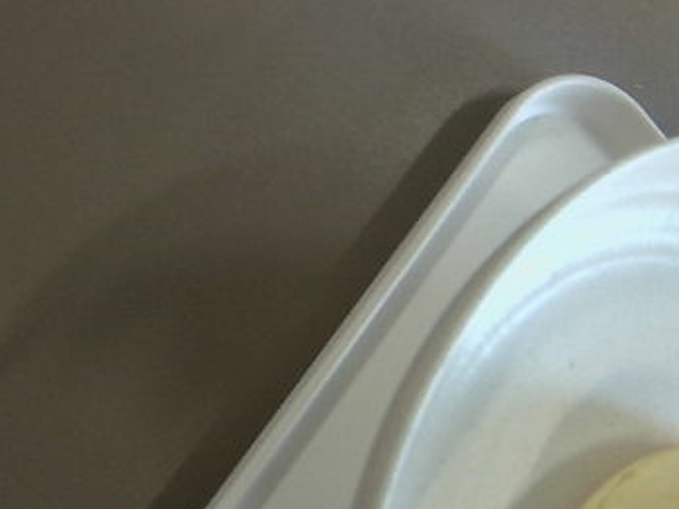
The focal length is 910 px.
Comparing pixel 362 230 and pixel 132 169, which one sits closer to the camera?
pixel 132 169

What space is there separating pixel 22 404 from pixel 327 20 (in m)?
0.13

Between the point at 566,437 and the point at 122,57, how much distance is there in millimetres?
140

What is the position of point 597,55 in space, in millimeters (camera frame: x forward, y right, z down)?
(293, 81, -63)

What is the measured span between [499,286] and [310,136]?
6.4 centimetres

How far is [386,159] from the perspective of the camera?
0.25 metres

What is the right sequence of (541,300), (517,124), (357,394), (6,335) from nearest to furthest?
(6,335) < (541,300) < (357,394) < (517,124)

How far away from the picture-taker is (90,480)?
20.5 centimetres

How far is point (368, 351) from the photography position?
24.4 cm

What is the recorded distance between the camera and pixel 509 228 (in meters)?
0.27

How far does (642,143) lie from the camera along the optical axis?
11.65 inches

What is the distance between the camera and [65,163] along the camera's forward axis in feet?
0.68

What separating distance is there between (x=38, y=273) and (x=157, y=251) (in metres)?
0.03

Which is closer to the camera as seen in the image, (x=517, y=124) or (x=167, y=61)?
(x=167, y=61)

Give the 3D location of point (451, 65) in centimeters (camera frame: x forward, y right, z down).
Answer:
(26.4, 3.2, -5.5)

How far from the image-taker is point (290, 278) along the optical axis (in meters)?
0.23

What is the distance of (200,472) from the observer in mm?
219

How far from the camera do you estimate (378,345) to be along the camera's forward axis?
246 mm

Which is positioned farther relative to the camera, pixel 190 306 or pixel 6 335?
pixel 190 306

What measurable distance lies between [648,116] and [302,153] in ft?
0.42

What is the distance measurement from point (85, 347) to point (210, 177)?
0.169ft

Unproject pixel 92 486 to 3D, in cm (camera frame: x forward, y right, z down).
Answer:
(20.6, -5.6, 5.3)

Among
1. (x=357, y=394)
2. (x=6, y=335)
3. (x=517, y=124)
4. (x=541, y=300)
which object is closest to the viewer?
(x=6, y=335)
